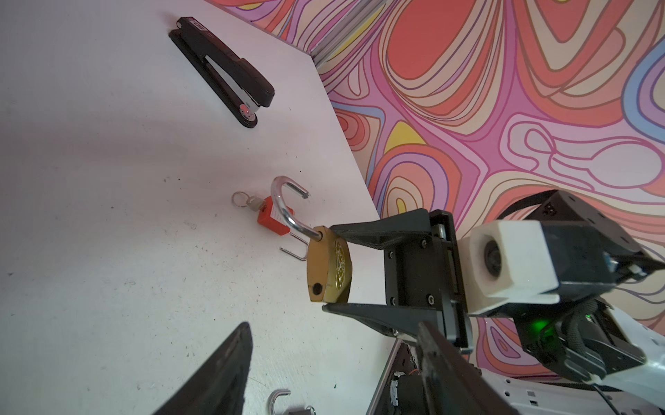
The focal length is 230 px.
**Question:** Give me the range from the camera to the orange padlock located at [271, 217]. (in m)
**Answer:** 0.330

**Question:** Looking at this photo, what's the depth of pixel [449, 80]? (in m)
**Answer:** 0.568

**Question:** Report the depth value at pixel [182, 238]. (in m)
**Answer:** 0.252

